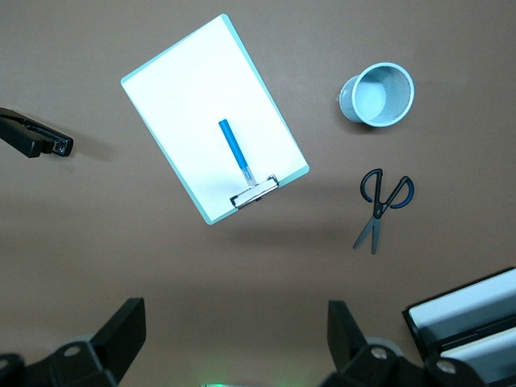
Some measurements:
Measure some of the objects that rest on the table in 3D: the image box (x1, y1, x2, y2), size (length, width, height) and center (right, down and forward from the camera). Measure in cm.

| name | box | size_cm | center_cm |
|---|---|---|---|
| light blue pencil cup | [339, 62, 414, 127] | [9.6, 8.9, 9.8] | [18.3, -15.5, 49.8] |

